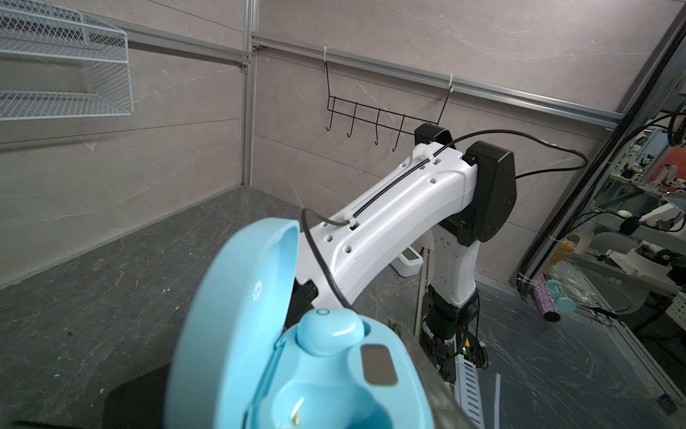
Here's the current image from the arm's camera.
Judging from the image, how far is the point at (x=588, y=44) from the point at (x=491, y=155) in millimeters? 593 millimetres
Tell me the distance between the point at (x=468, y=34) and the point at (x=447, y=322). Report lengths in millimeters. 634 millimetres
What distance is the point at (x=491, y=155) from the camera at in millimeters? 213 millimetres
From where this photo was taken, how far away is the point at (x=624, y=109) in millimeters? 540 millimetres
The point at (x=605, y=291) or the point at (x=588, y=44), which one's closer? The point at (x=588, y=44)
